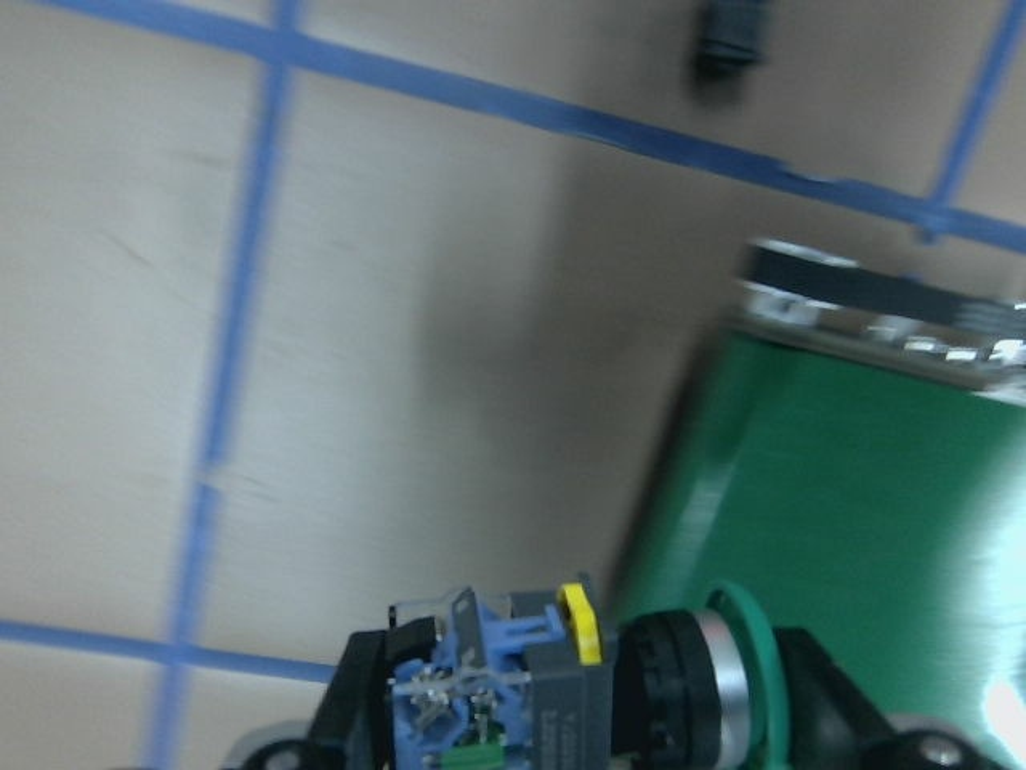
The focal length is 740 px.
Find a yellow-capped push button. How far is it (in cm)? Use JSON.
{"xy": [574, 605], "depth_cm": 14.8}
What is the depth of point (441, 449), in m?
0.289
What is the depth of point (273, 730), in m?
0.329
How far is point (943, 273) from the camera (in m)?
0.286
